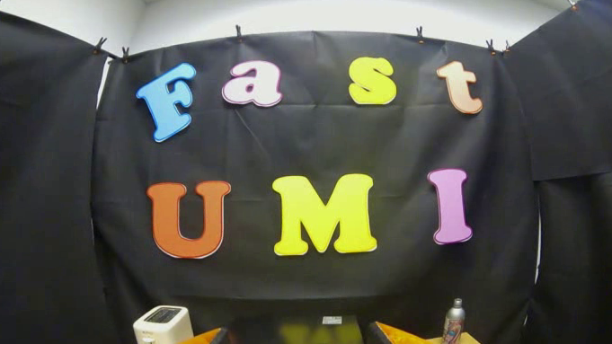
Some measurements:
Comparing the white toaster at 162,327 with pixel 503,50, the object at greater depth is pixel 503,50.
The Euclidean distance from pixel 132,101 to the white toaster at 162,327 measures 94 cm.
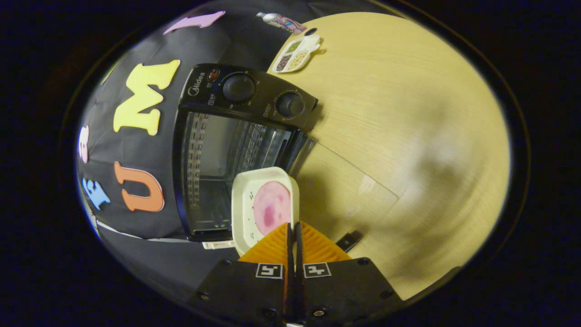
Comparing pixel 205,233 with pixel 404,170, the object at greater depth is pixel 205,233.
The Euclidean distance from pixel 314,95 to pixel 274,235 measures 26 cm.
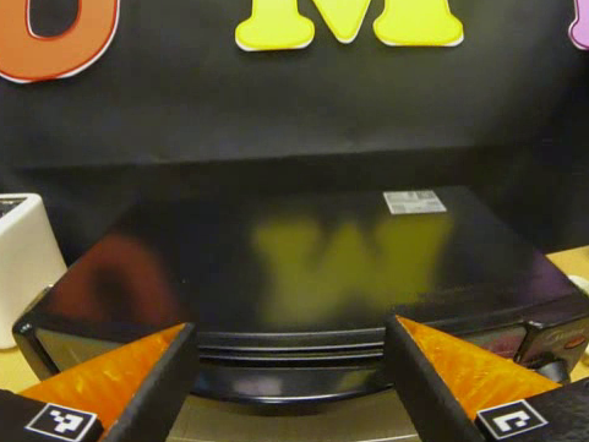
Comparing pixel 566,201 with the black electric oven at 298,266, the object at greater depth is pixel 566,201.
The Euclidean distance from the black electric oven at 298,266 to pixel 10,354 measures 38 cm.
